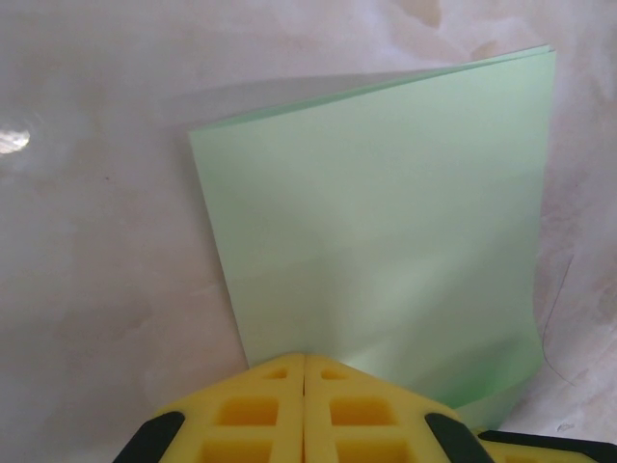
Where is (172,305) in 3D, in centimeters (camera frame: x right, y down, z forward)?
(-2.6, 1.4, 7.5)

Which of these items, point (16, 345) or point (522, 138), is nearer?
point (16, 345)

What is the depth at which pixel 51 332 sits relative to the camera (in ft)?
0.221

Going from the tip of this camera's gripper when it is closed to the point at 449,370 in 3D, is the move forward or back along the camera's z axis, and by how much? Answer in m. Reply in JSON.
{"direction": "forward", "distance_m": 0.027}

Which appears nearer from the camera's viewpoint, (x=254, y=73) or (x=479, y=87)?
(x=254, y=73)

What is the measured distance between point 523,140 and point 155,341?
10.3 centimetres

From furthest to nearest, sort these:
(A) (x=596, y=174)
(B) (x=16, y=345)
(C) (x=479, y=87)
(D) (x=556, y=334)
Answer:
(D) (x=556, y=334)
(A) (x=596, y=174)
(C) (x=479, y=87)
(B) (x=16, y=345)

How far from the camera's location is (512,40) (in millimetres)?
89

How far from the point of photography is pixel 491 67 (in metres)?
0.089

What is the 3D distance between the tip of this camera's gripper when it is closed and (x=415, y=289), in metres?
0.036

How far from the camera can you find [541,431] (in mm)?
162

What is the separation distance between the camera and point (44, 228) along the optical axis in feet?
0.203

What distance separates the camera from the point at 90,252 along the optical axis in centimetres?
6.6

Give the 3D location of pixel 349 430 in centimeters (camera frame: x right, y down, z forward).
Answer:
(0.7, 3.1, 5.9)

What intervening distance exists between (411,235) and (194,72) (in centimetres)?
6.2

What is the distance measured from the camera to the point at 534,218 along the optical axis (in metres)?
0.113

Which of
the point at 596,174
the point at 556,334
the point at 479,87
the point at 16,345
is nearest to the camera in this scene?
the point at 16,345

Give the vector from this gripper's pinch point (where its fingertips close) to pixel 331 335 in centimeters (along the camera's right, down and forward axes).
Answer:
(0.6, -0.9, 0.1)

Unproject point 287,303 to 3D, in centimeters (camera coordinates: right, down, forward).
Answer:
(-0.3, 1.6, 8.6)

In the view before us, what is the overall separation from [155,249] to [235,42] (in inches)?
1.55

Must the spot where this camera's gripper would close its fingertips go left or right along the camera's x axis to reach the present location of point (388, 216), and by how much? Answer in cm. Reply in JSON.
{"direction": "right", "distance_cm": 1.9}

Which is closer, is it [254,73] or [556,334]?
[254,73]

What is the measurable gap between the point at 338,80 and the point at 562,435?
192 mm

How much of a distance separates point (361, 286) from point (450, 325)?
0.039m

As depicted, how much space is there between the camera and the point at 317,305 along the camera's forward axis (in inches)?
3.53

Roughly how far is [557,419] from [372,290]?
0.135 metres

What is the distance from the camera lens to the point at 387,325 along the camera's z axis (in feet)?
0.334
